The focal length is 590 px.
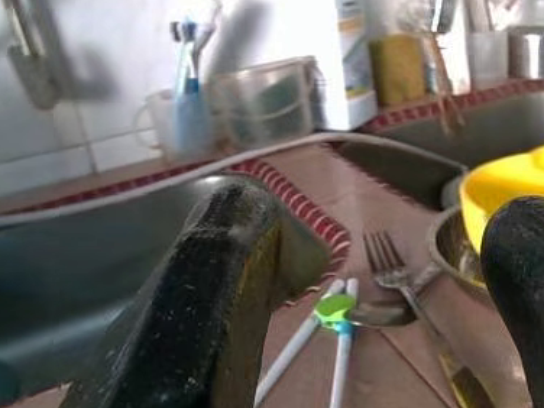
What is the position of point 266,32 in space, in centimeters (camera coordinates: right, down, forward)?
(-0.6, -21.7, 73.4)

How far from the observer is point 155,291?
0.072 meters

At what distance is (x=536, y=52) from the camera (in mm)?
781

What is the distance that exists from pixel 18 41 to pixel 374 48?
42.2cm

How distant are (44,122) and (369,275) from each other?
0.464 metres

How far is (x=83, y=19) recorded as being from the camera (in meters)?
0.668

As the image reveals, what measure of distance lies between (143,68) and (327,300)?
1.463ft

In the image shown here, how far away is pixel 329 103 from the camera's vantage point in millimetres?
694

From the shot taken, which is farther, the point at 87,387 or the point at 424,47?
the point at 424,47

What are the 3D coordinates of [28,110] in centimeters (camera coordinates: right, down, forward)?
(-27.1, -10.6, 68.4)

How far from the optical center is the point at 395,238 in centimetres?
43.6

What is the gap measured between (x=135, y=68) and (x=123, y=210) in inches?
6.73

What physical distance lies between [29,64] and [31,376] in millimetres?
321

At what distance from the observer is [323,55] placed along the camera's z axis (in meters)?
0.673

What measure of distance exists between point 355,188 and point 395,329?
0.224 m

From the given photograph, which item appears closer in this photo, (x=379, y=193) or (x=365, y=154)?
(x=379, y=193)

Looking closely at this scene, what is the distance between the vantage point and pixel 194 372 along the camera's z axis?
0.061 meters

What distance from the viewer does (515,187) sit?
0.369 meters

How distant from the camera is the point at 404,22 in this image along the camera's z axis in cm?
72.5

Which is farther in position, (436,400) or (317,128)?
(317,128)

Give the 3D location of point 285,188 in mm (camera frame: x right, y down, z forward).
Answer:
(14, -15, 577)

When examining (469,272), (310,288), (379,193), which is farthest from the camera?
(379,193)

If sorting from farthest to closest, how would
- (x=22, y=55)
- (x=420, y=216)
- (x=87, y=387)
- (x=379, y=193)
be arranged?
(x=22, y=55), (x=379, y=193), (x=420, y=216), (x=87, y=387)
